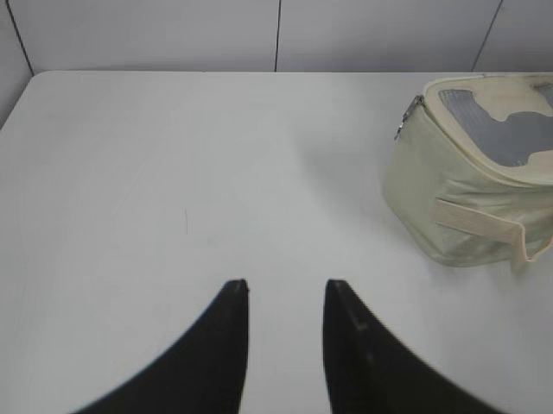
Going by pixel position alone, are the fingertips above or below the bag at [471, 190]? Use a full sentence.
The fingertips appear below the bag at [471, 190] in the image.
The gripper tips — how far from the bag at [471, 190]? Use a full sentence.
The separation between the fingertips and the bag measures 11.8 in.
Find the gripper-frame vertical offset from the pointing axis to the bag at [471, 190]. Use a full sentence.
The gripper's vertical error to the bag at [471, 190], expressed in its own frame, is 2.1 in down.
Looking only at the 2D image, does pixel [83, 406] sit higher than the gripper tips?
No.
